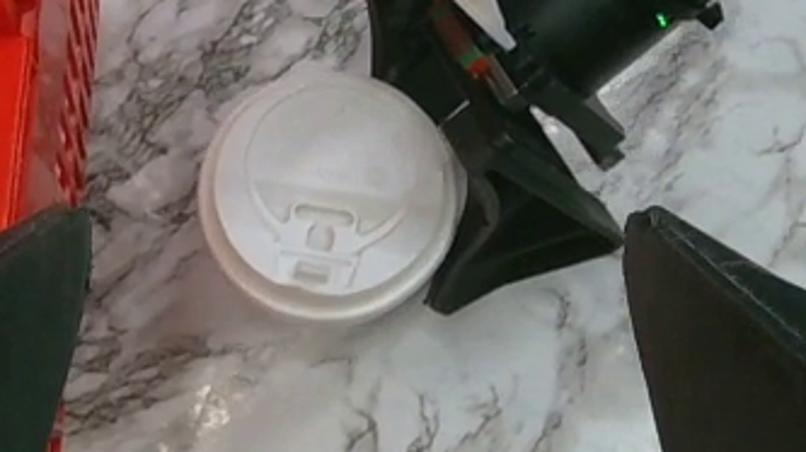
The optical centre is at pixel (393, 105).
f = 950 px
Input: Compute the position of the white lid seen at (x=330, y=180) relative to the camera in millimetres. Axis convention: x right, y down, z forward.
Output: (-21, 25, 322)
